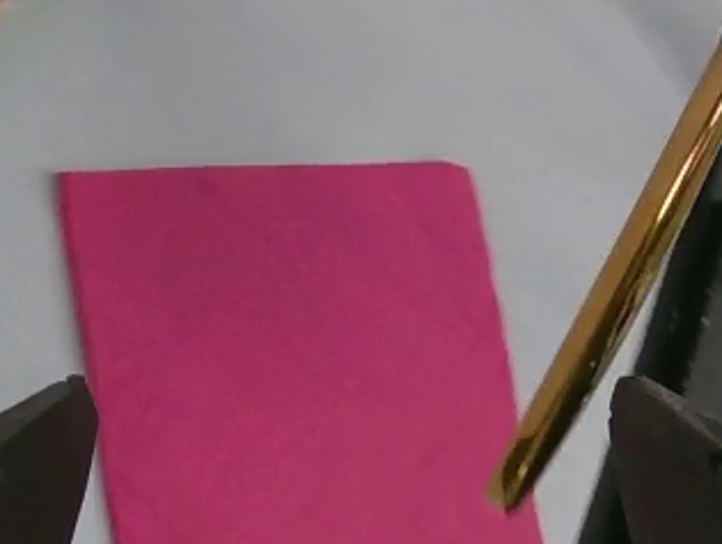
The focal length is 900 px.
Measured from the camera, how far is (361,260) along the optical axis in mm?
387

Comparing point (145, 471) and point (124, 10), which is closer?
point (145, 471)

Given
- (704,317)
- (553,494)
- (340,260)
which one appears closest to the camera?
(340,260)

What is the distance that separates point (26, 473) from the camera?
0.121 meters

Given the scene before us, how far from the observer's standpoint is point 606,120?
0.513 m

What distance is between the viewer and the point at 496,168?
1.481 ft

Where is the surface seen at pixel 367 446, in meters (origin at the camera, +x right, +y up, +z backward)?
(0.003, -0.072, -0.370)

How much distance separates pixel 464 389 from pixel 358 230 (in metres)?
0.088

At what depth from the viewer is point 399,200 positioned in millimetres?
408

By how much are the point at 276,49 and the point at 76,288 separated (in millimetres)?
140

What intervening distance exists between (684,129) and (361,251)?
222mm

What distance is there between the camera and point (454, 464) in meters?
0.395

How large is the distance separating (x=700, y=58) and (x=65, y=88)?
42.8cm

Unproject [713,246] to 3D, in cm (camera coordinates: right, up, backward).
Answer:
(21.8, 1.5, -55.3)

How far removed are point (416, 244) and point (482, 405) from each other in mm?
80

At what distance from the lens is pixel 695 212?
1.836 feet

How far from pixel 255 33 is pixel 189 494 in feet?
0.628

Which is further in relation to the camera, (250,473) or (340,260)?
(340,260)

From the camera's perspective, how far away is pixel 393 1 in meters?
0.432

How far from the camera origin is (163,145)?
13.54 inches

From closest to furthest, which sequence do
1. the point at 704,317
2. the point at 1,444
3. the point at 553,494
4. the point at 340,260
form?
the point at 1,444 → the point at 340,260 → the point at 553,494 → the point at 704,317

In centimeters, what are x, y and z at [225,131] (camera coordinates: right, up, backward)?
(-5.4, 5.6, -36.2)
